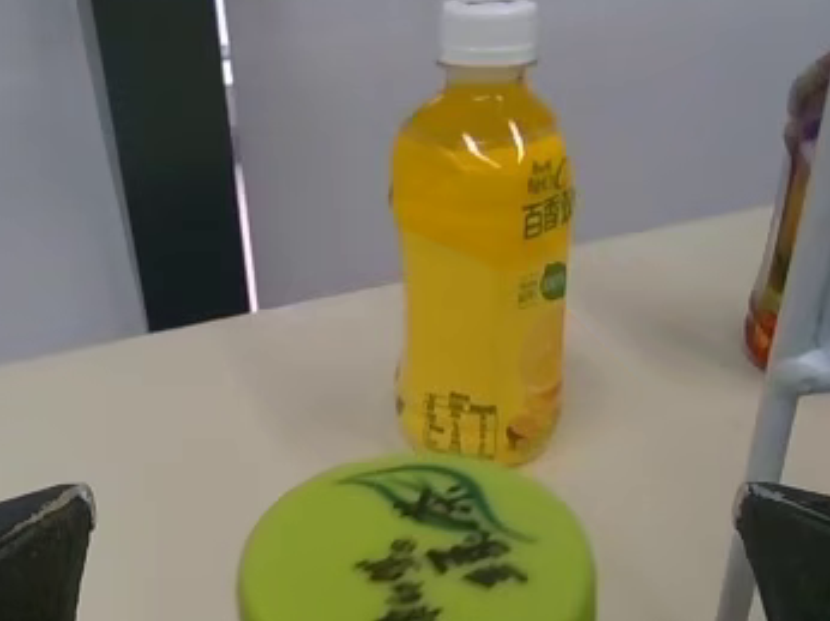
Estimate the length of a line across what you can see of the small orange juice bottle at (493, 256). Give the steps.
Actual span ≈ 5.7 cm
Endpoints: (401, 256), (567, 256)
Span in pixels = 567 − 401 = 166 px
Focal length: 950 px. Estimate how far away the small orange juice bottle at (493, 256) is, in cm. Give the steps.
Distance = focal length × actual span ÷ span in pixels = 950 × 5.7 ÷ 166 = 32.6 cm
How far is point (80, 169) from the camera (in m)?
0.569
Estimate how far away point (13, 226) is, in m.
0.571
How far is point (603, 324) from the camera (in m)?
0.459
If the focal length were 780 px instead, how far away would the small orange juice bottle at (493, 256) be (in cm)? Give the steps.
Distance = focal length × actual span ÷ span in pixels = 780 × 5.7 ÷ 166 = 26.8 cm
